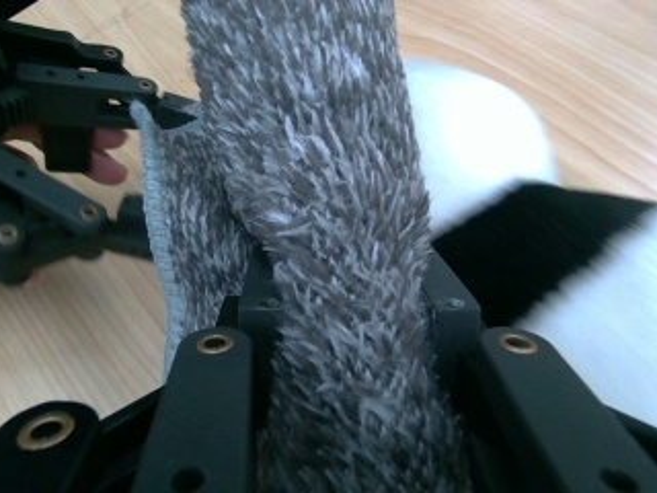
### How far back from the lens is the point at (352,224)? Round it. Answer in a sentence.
It's roughly 8 centimetres from the lens.

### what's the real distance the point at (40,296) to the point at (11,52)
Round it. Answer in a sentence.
I get 13 centimetres.

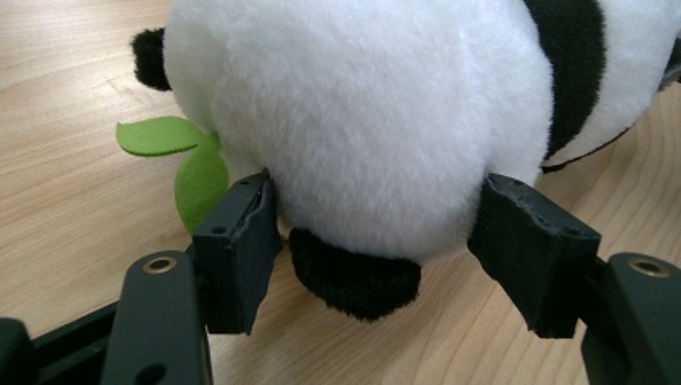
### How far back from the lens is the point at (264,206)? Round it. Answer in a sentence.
It's roughly 8 centimetres from the lens.

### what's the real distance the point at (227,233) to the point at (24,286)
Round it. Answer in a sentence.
I get 10 centimetres.

